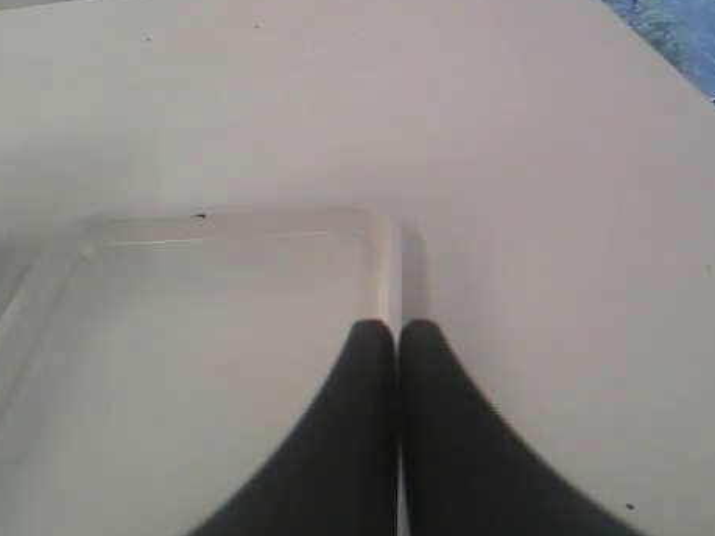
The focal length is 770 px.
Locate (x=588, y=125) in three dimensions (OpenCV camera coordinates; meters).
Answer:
(0.146, -0.090, 0.479)

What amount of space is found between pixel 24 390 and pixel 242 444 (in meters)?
0.104

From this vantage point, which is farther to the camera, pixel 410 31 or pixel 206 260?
pixel 410 31

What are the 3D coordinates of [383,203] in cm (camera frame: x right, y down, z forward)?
(1.5, -3.6, 43.1)

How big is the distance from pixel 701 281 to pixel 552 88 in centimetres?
20.3

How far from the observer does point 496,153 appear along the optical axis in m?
0.461

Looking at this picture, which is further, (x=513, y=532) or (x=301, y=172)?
(x=301, y=172)

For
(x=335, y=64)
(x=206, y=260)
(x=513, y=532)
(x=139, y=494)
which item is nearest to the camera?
(x=513, y=532)

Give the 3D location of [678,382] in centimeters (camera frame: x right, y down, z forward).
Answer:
(13.2, 4.7, 32.2)

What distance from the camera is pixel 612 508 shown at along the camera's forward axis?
28.2cm

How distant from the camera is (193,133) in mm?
505

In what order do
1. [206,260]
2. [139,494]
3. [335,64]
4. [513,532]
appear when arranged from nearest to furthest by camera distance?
1. [513,532]
2. [139,494]
3. [206,260]
4. [335,64]

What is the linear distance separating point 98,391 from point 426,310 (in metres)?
0.148

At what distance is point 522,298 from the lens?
365 mm

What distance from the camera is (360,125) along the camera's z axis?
49.7cm

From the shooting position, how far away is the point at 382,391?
96mm

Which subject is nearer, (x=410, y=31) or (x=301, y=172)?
(x=301, y=172)

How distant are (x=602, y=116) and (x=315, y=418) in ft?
1.455

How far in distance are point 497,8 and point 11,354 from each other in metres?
0.464

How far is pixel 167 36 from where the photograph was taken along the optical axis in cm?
62.9

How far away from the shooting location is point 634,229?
0.398 meters

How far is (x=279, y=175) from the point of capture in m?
0.459

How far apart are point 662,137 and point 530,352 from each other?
0.203 m
